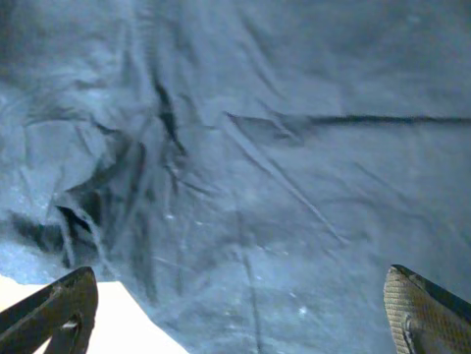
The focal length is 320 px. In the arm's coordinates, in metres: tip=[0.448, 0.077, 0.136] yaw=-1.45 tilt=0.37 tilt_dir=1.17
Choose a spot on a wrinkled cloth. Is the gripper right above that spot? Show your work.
Wrinkled cloth: pixel (234, 150)
Going straight down, the gripper lands at: (303, 177)
Error right in the image ≈ -0.053 m
Error up in the image ≈ 0.017 m
Image right, in the arm's axes = (cos(yaw), sin(yaw)) = (cos(-1.45), sin(-1.45)) = (0.121, -0.993)
Image up, in the arm's axes = (-sin(yaw), cos(yaw)) = (0.993, 0.121)
Move = error right × image right + error up × image up = -0.053 × (0.121, -0.993) + 0.017 × (0.993, 0.121) = (0.010, 0.055) m
New position = tip + move = (0.448, 0.077) + (0.010, 0.055) = (0.458, 0.132) m
Distance to move = √(0.010² + 0.055²) = 0.056 m
Lined up (within 0.02 m)? 0.056 ≥ 0.02, so no
